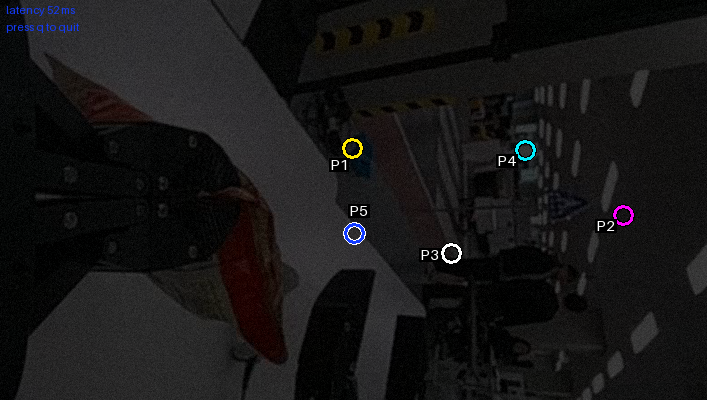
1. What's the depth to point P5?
112 centimeters
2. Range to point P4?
1009 centimeters
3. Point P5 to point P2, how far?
580 centimeters
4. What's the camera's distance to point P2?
546 centimeters
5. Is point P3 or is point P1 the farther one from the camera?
point P3
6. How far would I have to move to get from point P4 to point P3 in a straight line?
470 centimeters
